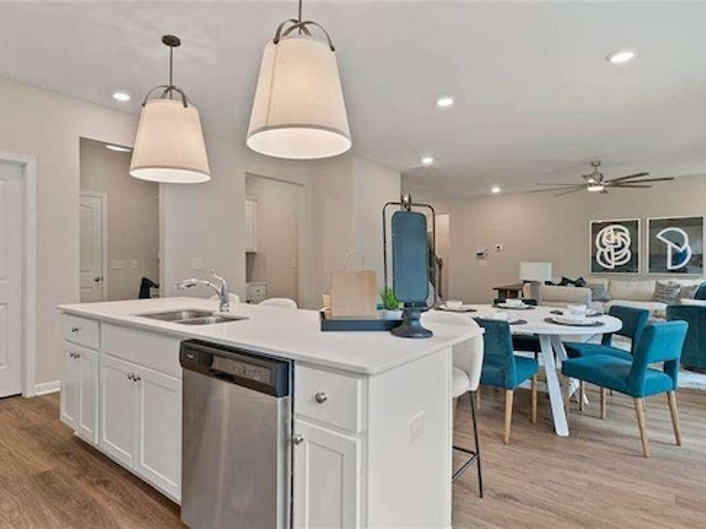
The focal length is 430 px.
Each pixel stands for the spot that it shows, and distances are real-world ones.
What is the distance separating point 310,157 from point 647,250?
788 cm

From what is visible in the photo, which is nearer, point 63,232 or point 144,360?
point 144,360

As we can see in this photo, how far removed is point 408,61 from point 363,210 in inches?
120

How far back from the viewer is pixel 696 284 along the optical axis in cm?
690

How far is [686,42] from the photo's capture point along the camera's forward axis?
301 cm

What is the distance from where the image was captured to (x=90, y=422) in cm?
234

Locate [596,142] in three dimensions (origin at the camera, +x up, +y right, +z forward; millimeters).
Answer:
(1452, 2881, 5349)

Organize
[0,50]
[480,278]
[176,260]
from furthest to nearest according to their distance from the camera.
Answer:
[480,278]
[176,260]
[0,50]

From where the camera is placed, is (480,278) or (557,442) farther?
(480,278)

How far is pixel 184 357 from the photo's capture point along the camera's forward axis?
176 cm

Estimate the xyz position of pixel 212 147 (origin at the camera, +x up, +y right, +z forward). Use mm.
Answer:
(1340, -1613, 4775)

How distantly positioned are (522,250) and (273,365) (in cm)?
846

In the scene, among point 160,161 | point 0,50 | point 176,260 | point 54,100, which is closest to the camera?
point 160,161

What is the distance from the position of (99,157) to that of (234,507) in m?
5.16

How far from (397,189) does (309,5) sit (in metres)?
4.65

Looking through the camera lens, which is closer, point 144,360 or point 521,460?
point 144,360

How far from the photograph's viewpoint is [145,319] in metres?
2.13

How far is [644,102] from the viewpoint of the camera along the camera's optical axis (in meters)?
4.06

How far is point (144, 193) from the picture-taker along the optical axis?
5.78m

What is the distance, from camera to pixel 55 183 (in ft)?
11.7

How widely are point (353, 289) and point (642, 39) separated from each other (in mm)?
2669

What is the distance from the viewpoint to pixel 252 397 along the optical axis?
1.53 meters

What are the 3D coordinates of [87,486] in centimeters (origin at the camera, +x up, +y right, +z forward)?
(-115, -138, 212)
